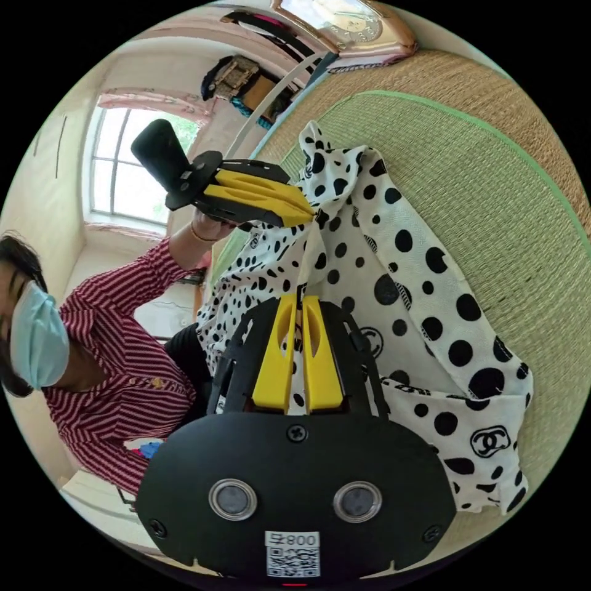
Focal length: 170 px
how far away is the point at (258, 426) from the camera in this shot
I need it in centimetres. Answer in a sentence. In camera coordinates, the point at (258, 426) has a depth of 4.5 cm.
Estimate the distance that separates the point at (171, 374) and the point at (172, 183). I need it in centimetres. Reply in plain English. Straight-line distance, the point at (171, 374) to the point at (172, 183): 55.7 cm.
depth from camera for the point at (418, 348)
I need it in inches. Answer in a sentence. Looking through the camera, the point at (418, 348) is about 4.7 in away.
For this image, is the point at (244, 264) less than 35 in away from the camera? Yes
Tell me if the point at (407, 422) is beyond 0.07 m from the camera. Yes
